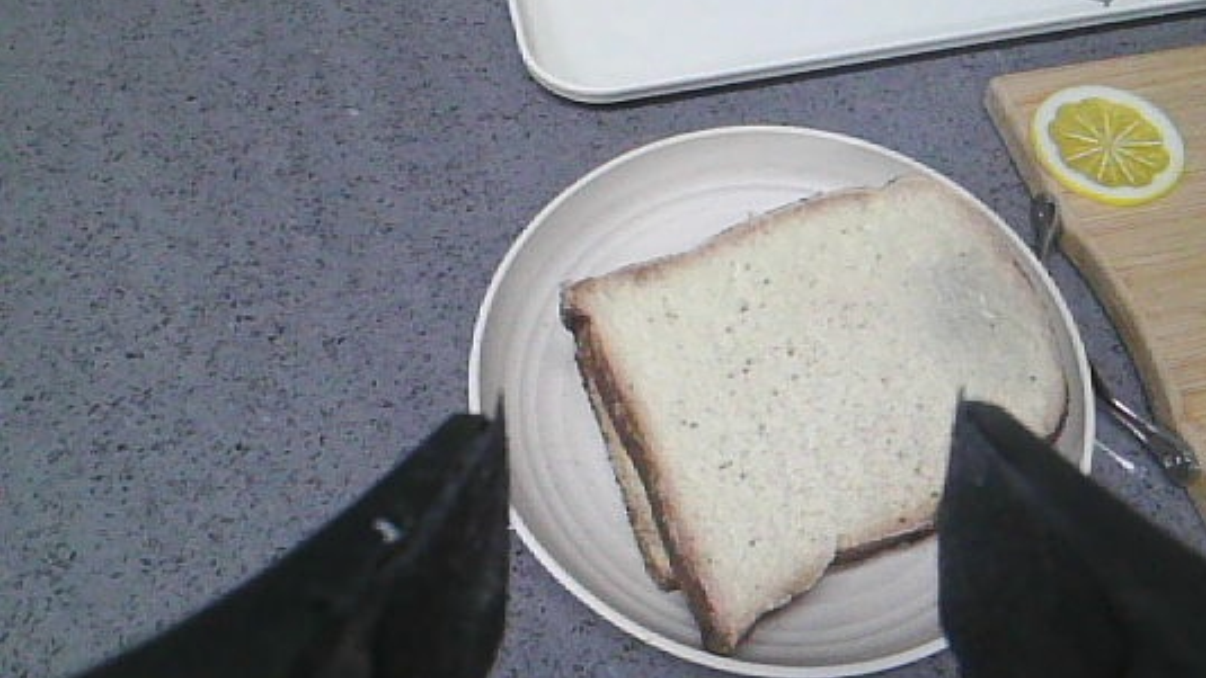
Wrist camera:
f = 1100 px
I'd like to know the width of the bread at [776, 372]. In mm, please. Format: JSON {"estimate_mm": 153}
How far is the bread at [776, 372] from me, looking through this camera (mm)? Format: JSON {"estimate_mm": 346}
